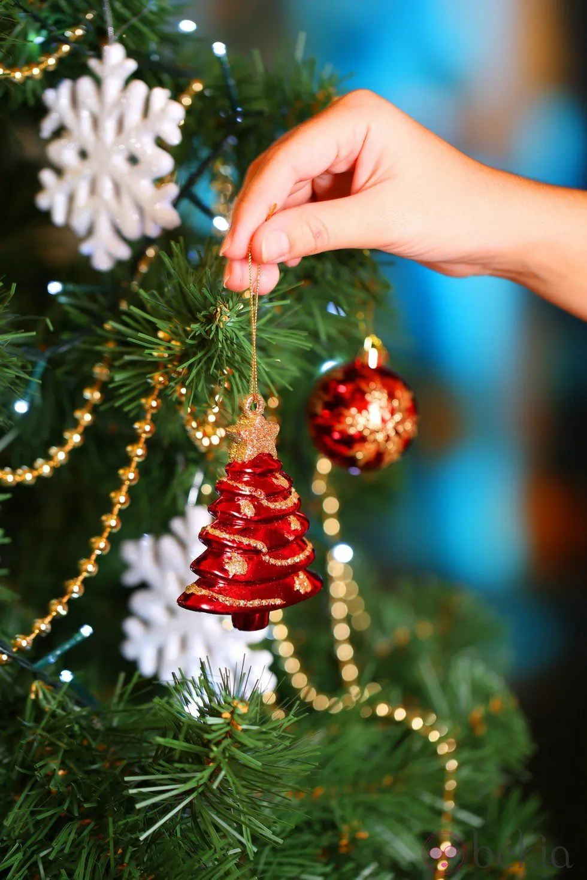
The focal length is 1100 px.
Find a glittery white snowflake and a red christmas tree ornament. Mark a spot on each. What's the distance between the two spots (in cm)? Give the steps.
Glittery white snowflake: pixel (110, 158), depth ≈ 55.4 cm
Red christmas tree ornament: pixel (253, 533), depth ≈ 50.5 cm
Offset in the image plane ≈ 19.9 cm
Depth offset = 55.4 - 50.5 = 4.9 cm
Distance = √(offset in the image plane² + depth offset²) = √(19.9² + 4.9²) = 20.5 cm
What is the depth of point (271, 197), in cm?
52.5
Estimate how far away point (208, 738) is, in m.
0.46
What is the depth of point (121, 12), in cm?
56.9
